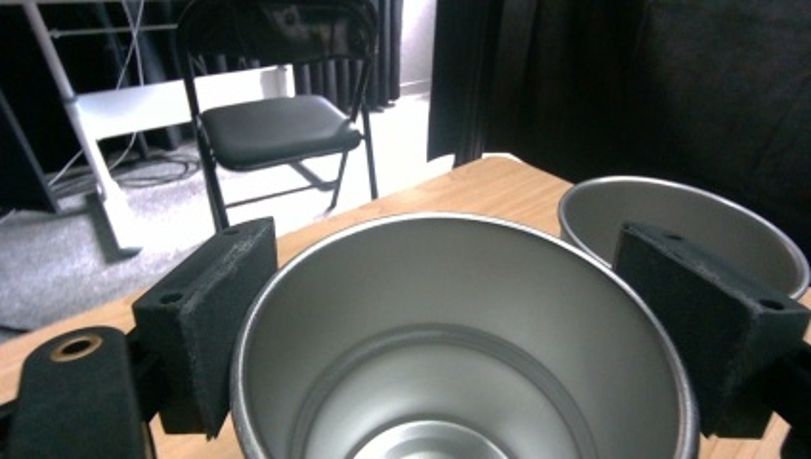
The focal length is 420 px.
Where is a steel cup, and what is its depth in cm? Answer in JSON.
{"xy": [460, 335], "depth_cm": 10.3}
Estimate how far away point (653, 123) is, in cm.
115.9
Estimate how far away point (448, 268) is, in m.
0.10
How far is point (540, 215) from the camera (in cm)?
46.6
